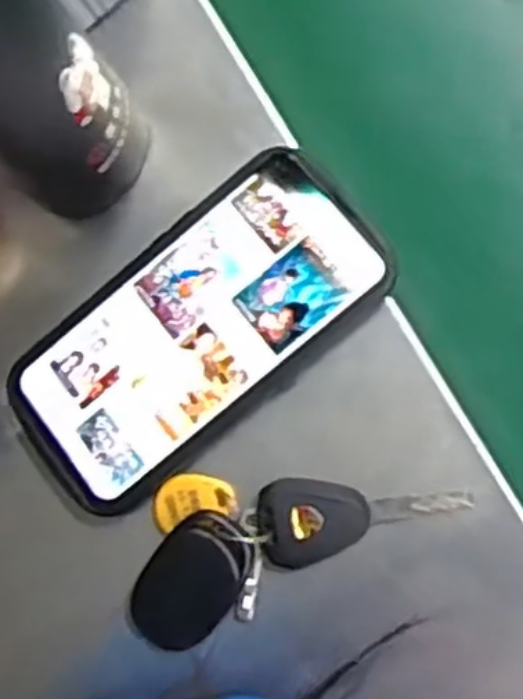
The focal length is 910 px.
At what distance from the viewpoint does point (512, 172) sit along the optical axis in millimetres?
389

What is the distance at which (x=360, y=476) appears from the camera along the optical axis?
367 millimetres

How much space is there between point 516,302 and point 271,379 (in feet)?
0.346

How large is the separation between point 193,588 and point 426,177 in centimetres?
19.6

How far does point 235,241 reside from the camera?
0.371m

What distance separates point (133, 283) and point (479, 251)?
0.144 metres

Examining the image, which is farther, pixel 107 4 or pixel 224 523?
pixel 107 4

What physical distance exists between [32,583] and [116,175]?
0.177m

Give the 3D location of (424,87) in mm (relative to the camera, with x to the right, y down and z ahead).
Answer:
(71, -115, 403)

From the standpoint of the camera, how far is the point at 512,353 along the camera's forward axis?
374 mm

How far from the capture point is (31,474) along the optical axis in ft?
1.294

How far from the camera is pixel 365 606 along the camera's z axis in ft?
1.188

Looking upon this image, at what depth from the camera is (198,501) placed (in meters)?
0.366

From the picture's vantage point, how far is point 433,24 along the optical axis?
408 millimetres

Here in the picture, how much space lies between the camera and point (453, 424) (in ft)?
1.191

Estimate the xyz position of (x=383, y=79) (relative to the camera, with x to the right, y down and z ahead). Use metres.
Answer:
(0.054, -0.119, 0.404)

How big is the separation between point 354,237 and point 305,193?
1.11 inches

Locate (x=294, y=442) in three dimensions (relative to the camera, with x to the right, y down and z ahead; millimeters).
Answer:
(13, 37, 370)

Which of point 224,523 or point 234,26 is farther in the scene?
point 234,26

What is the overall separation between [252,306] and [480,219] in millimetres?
103
